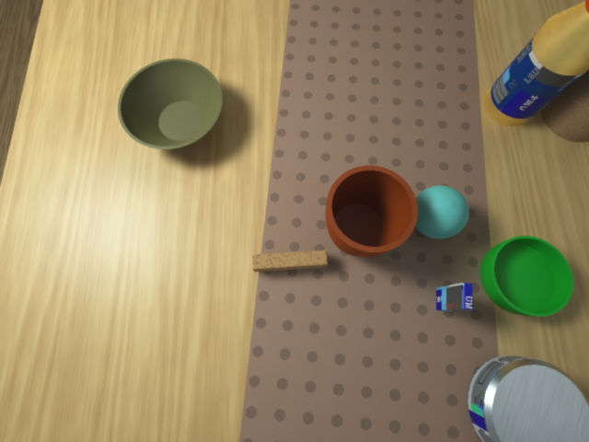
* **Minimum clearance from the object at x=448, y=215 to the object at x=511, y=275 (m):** 0.036
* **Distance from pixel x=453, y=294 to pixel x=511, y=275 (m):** 0.080
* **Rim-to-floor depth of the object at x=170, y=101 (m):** 0.033
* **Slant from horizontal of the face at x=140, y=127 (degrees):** 52
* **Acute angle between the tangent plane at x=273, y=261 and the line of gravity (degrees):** 89
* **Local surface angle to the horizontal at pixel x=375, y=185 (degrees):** 84
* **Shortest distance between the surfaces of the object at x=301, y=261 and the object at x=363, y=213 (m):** 0.010
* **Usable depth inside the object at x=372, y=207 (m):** 0.065
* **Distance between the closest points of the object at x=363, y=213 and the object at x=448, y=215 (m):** 0.015
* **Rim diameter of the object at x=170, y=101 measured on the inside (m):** 0.099
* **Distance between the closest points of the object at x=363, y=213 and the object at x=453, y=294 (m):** 0.057
